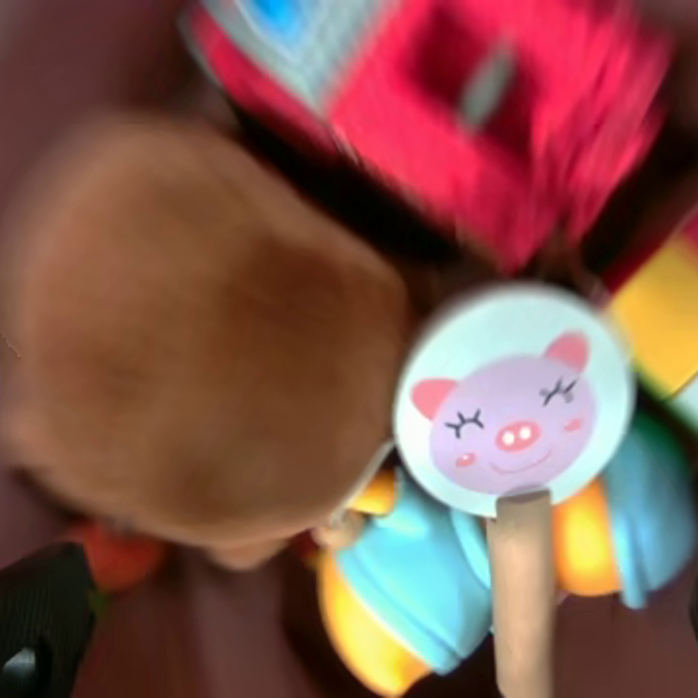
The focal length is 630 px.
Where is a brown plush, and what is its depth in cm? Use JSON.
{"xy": [202, 313], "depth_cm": 10.9}
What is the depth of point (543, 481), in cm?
12.7
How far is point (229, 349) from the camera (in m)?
0.110
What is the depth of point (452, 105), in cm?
10.7
